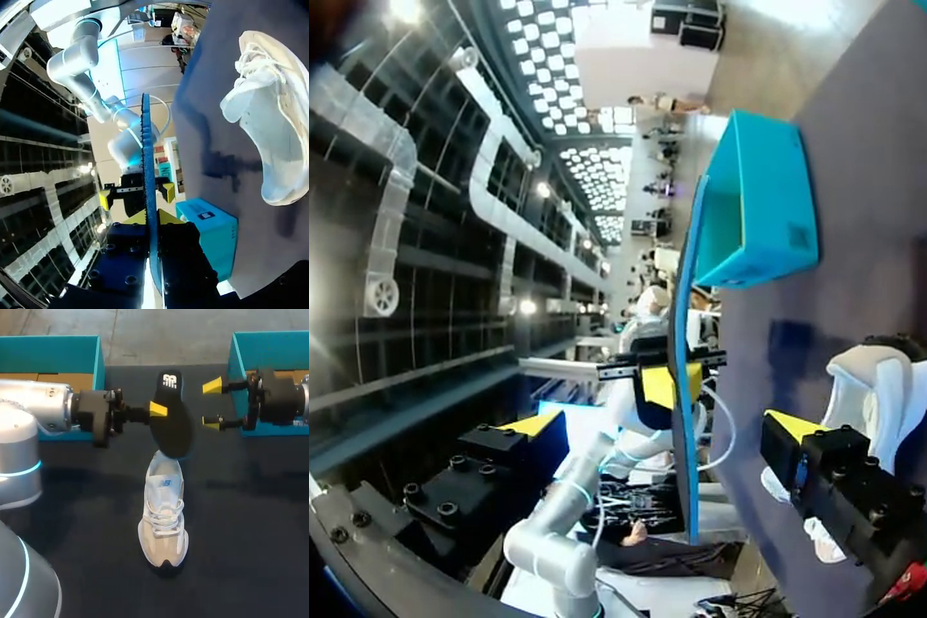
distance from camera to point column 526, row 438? 0.3 feet
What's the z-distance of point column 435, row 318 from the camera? 16.0 feet
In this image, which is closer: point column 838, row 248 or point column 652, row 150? point column 838, row 248
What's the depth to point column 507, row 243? 21.9 feet
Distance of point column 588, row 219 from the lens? 26.3 feet
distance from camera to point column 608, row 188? 24.5 feet
